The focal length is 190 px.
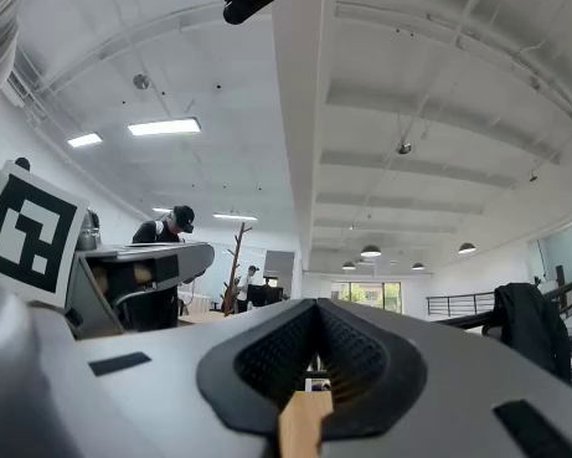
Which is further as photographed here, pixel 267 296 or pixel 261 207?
pixel 261 207

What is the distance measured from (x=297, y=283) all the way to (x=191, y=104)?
16.958ft

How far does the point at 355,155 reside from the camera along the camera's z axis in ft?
11.093

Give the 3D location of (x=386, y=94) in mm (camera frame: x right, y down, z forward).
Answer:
(1343, -1846, 1964)

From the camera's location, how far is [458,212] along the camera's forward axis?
4.184m

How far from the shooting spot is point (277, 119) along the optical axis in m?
2.798

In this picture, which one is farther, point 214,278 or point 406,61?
point 214,278

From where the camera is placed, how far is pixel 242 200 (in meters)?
5.868

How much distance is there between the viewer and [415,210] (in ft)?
15.194

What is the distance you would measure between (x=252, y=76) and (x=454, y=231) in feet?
25.958

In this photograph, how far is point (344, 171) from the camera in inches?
150.48

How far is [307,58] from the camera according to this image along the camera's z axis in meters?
0.680

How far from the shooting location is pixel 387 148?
2983mm

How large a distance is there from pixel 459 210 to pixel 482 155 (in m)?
2.287

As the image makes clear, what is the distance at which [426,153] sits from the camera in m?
2.845

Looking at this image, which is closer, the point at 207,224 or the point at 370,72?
the point at 370,72

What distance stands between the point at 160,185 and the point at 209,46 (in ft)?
17.227

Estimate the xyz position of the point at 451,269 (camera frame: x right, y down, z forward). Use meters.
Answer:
(5.999, 1.698, 5.357)

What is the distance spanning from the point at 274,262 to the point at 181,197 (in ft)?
12.992

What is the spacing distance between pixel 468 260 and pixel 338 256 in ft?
15.918

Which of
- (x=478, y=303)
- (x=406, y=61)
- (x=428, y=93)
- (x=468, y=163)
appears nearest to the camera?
(x=406, y=61)

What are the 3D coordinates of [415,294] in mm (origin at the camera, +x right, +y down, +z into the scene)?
(4644, 2560, 5825)

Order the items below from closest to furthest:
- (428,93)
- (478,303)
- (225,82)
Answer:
(428,93) → (225,82) → (478,303)
